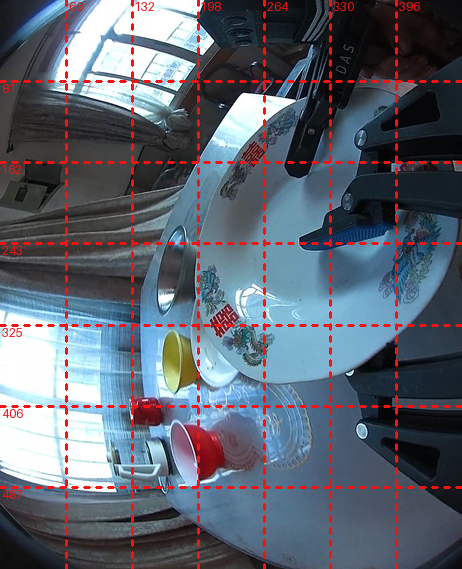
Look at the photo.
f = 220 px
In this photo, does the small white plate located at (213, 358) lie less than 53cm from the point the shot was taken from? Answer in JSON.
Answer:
{"result": true}
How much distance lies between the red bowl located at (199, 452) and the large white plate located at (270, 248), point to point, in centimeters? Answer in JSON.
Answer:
{"result_cm": 27.1}
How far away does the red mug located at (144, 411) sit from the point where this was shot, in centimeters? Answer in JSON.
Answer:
{"result_cm": 47.1}
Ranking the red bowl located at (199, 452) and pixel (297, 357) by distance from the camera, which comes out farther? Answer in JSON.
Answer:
{"result": "red bowl located at (199, 452)"}
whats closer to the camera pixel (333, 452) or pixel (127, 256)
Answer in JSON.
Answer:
{"result": "pixel (333, 452)"}
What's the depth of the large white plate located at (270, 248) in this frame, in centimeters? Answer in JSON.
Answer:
{"result_cm": 16.5}
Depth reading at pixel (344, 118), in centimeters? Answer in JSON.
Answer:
{"result_cm": 10.6}
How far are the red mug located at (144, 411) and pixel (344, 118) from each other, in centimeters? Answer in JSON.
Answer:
{"result_cm": 68.0}
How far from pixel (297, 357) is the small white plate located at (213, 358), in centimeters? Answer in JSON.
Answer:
{"result_cm": 22.4}
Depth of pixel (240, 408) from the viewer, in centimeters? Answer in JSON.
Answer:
{"result_cm": 24.3}
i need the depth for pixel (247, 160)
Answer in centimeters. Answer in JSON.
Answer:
{"result_cm": 17.4}
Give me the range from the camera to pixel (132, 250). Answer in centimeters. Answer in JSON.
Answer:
{"result_cm": 105.3}
